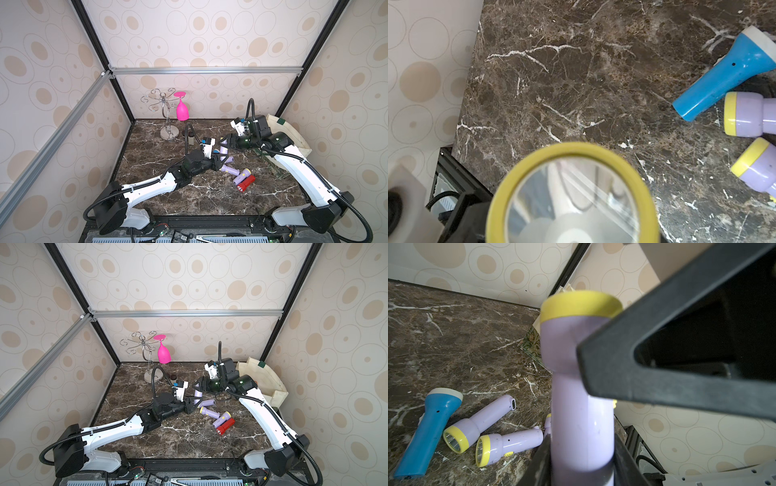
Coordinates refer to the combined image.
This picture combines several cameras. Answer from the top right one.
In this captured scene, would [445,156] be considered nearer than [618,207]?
No

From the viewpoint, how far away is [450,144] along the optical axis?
0.770 metres

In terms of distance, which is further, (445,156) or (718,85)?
(445,156)

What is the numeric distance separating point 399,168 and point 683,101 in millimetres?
302

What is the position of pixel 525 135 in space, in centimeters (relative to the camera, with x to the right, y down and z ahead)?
(-12.1, 2.5, 53.9)

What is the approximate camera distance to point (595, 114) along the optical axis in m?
0.440

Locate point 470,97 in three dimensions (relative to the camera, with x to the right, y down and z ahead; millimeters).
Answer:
(-304, -64, 673)

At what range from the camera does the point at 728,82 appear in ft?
0.992

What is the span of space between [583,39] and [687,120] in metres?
0.222

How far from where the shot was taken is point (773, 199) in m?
0.288

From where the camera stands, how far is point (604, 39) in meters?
0.432

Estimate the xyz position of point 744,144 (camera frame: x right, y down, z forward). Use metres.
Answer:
(0.184, 0.022, 0.325)

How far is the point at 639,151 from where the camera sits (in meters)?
0.396

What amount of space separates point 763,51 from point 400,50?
71.2cm

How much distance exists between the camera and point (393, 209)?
10.5 cm

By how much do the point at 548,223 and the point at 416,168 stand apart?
0.788 m

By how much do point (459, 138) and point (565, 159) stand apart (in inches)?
27.66

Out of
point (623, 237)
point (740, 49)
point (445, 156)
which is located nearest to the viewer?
point (623, 237)

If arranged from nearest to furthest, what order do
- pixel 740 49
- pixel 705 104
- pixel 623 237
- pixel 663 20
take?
1. pixel 623 237
2. pixel 740 49
3. pixel 705 104
4. pixel 663 20

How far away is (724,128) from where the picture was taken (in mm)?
304

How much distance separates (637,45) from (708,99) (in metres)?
0.133

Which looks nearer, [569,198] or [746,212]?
[569,198]

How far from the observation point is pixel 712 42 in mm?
342
